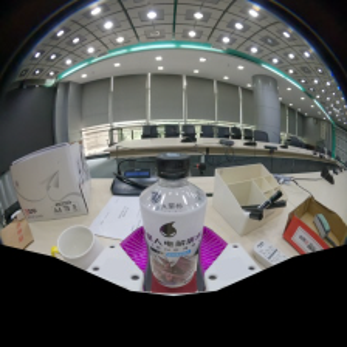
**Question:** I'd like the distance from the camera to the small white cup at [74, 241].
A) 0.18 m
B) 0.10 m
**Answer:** A)

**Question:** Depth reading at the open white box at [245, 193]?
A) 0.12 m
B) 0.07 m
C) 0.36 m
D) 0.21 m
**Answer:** C)

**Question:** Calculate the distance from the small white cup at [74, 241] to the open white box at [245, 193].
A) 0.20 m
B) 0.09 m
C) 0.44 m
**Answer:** C)

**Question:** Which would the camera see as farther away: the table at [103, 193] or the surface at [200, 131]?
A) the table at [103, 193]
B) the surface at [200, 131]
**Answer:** B)

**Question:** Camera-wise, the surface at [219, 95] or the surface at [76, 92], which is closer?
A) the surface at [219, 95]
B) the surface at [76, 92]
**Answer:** B)

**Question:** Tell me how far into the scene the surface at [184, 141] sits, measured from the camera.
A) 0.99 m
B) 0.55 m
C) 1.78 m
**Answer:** C)

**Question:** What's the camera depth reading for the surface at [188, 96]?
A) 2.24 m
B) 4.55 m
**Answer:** B)

